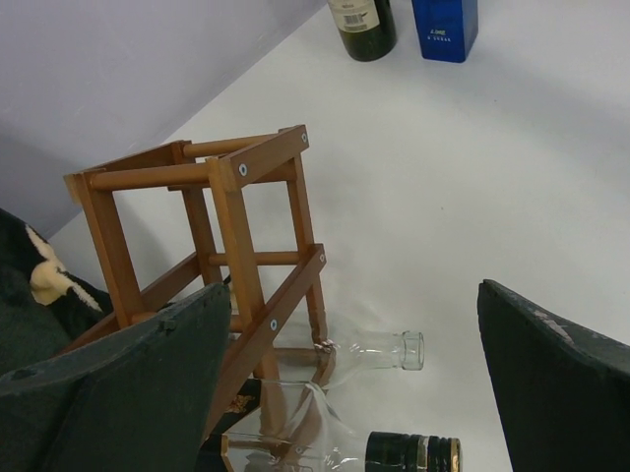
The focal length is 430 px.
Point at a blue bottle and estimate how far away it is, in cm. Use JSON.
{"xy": [442, 49], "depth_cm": 53.1}
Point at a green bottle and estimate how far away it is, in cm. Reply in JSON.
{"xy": [376, 41], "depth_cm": 55.7}
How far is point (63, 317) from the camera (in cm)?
37.4
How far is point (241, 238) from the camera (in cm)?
26.8
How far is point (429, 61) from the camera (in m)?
0.554
